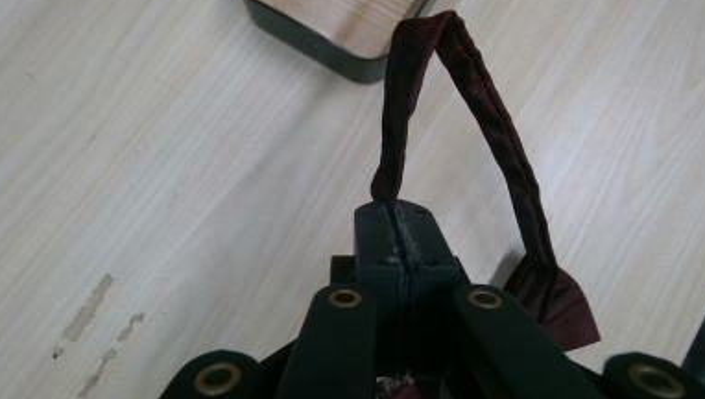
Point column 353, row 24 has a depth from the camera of 23.2 centimetres.
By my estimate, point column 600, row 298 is 22.0 centimetres from the camera.
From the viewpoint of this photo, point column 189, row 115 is 22.8 centimetres away.
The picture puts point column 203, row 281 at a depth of 21.5 centimetres.
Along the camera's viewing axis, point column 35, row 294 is 21.1 centimetres out.
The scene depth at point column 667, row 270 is 22.3 centimetres.
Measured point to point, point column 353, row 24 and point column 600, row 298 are 20.8 centimetres apart.
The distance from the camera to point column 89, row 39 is 23.4 centimetres.
